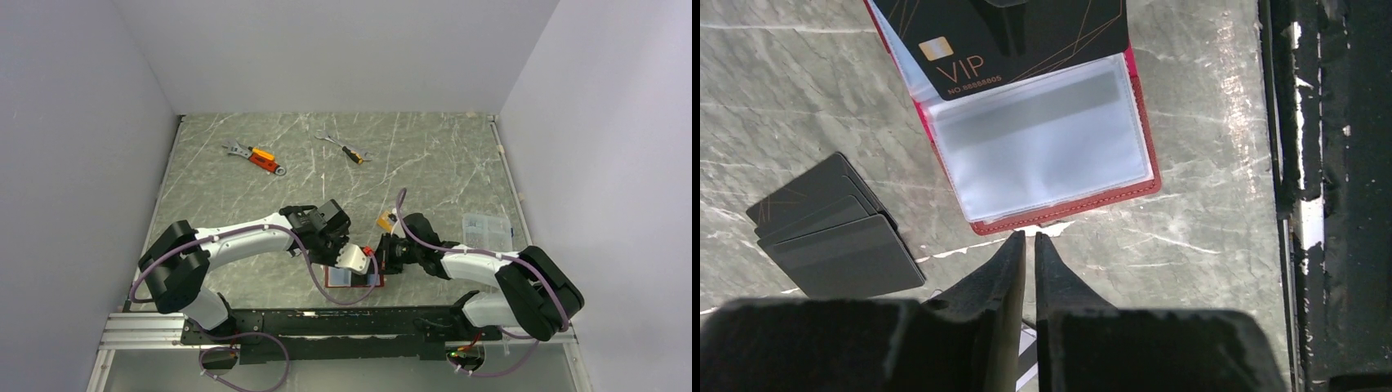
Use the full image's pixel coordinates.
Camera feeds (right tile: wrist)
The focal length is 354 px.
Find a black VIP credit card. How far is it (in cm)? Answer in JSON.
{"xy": [1059, 41], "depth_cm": 13.8}
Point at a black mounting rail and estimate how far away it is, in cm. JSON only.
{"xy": [1329, 196], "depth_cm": 17.0}
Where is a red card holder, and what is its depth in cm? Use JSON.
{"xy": [1070, 206], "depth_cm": 18.5}
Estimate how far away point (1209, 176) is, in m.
0.174
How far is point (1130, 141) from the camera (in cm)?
16.4
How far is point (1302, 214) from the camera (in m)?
0.176
